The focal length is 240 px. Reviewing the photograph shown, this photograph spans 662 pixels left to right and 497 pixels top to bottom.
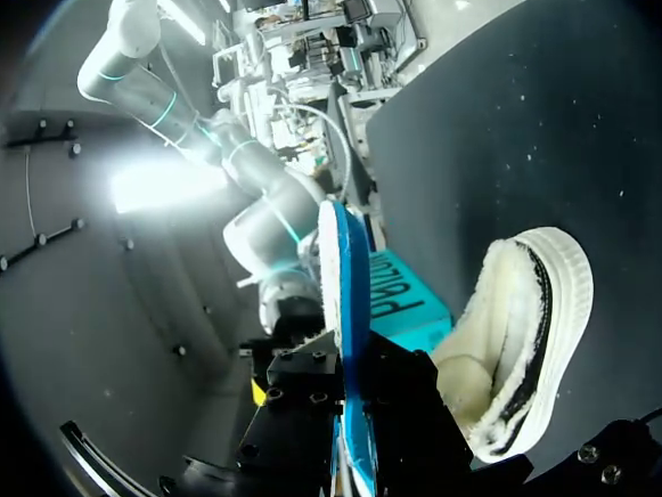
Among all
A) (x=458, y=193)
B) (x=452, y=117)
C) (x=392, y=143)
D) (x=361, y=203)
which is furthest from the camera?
(x=361, y=203)

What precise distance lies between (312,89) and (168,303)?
3.834m

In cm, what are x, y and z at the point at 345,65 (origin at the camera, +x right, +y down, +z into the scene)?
(13.3, -226.4, 235.6)

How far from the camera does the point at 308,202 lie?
1.201ft

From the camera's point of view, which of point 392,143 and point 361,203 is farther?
point 361,203

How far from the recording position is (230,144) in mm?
447

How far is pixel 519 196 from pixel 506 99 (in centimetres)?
7.5

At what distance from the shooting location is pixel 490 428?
89 millimetres

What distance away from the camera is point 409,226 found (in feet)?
1.488

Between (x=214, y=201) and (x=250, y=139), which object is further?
(x=214, y=201)

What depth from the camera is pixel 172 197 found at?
2732mm

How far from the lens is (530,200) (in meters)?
0.126

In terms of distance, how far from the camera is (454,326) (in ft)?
1.064

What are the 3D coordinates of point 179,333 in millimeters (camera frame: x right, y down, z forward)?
(-1998, 1100, 2553)

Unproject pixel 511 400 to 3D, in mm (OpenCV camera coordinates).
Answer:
(102, 90, 89)

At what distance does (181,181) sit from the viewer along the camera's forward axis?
290.7 cm

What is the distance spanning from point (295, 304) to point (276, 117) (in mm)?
2316

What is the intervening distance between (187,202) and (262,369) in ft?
12.359

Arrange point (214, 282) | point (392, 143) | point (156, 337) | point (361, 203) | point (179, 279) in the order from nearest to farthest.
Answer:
point (392, 143)
point (361, 203)
point (156, 337)
point (179, 279)
point (214, 282)

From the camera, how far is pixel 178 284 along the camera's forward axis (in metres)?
2.764

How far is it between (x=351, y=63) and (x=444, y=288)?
120.65 inches

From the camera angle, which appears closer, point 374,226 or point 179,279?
point 374,226

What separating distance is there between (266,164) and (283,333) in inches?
11.88
